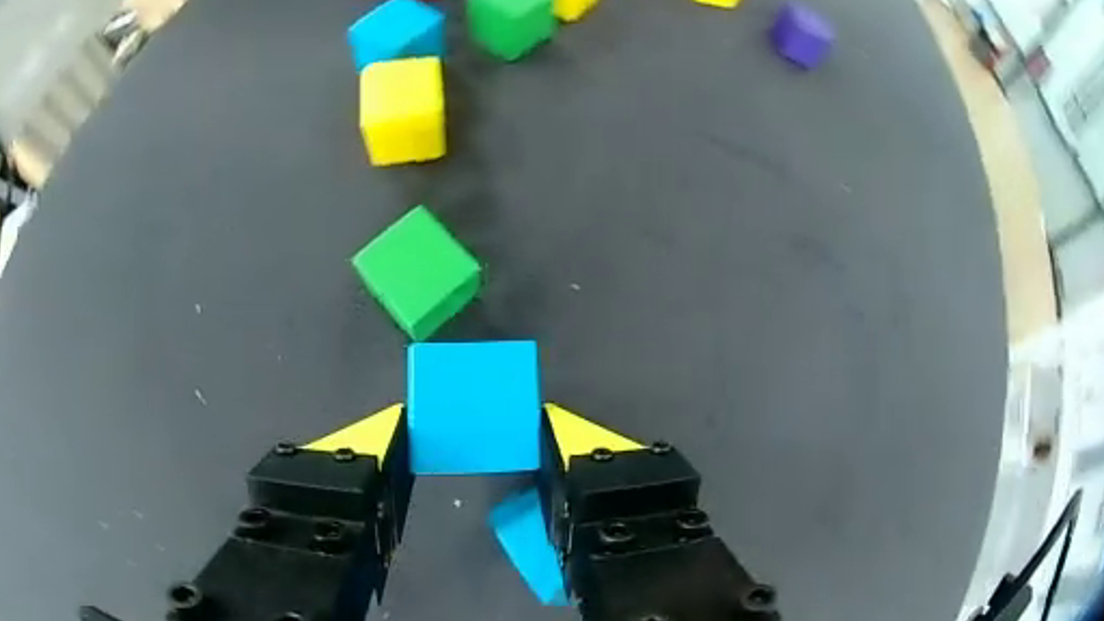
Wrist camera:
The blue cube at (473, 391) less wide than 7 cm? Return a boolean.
true
